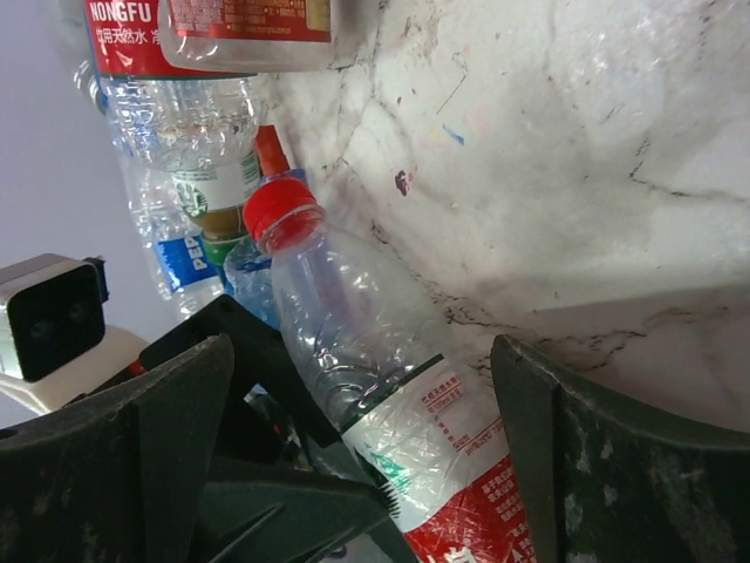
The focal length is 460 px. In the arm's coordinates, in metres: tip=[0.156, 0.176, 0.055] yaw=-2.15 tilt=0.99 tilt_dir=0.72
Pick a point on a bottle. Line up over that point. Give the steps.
Bottle: pixel (376, 358)
Where the gripper would land: (402, 324)
Gap right in the image ≈ 0.001 m
Gap up in the image ≈ -0.008 m
Image right, in the arm's axes = (cos(yaw), sin(yaw)) = (cos(-2.15), sin(-2.15)) = (-0.547, -0.837)
Image up, in the arm's axes = (-sin(yaw), cos(yaw)) = (0.837, -0.547)
Move = gap right * image right + gap up * image up = 0.001 * (-0.547, -0.837) + (-0.008) * (0.837, -0.547) = (-0.007, 0.004) m
New position = tip + move = (0.156, 0.176) + (-0.007, 0.004) = (0.149, 0.180) m
Length of the move = sqrt((-0.007)^2 + 0.004^2) = 0.008 m
Lined up already (within 0.02 m)? 0.008 < 0.02, so yes
